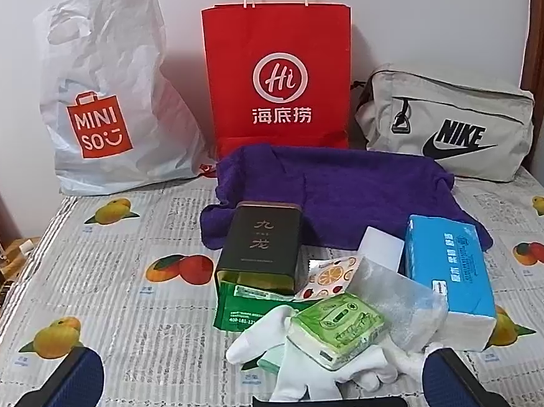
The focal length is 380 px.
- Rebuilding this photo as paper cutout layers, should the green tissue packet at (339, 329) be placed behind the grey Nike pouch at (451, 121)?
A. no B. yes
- A
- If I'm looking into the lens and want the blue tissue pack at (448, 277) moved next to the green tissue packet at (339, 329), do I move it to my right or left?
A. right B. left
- A
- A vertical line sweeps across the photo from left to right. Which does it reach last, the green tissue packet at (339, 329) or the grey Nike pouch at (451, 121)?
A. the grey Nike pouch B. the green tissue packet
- A
